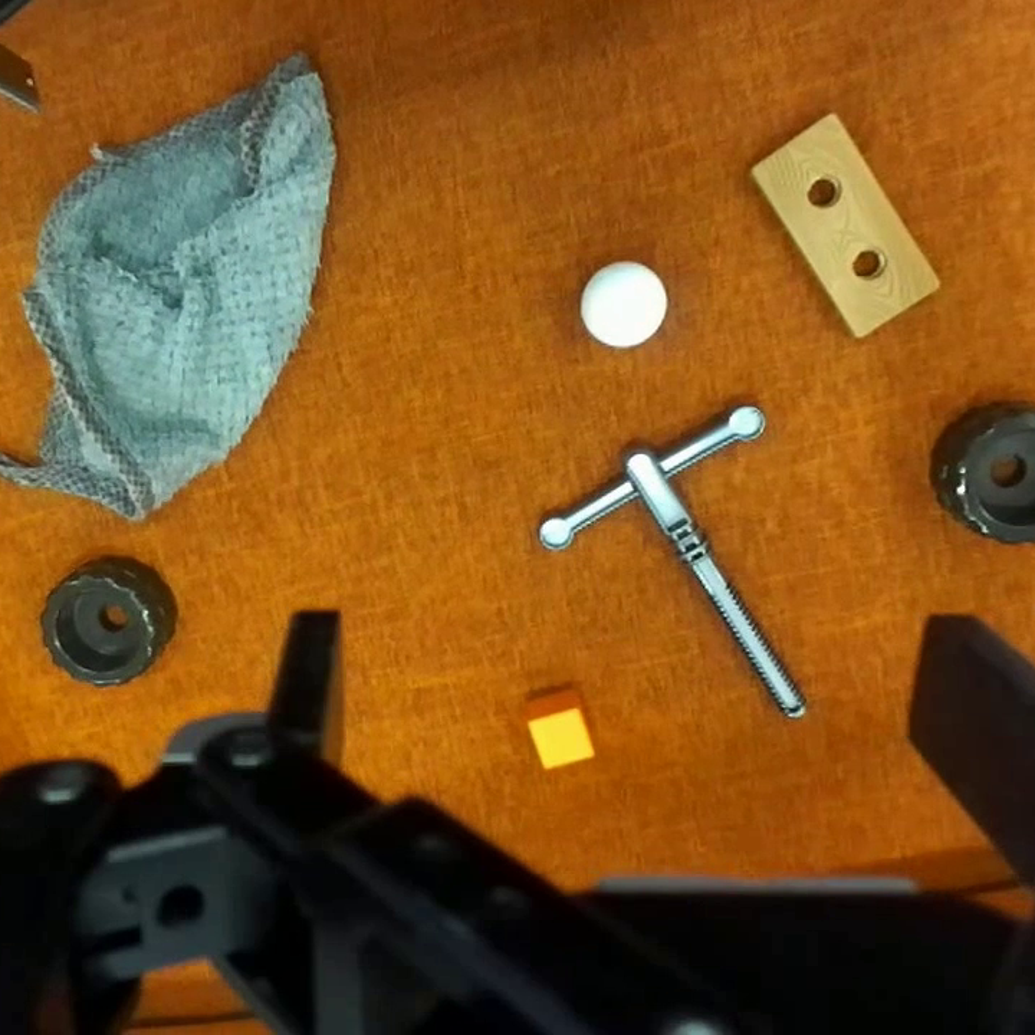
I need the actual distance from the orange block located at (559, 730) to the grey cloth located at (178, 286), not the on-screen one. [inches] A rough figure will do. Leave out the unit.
11
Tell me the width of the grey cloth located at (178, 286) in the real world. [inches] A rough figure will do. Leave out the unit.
5
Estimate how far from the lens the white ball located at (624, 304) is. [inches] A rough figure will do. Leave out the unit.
17
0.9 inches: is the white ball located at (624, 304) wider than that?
Yes
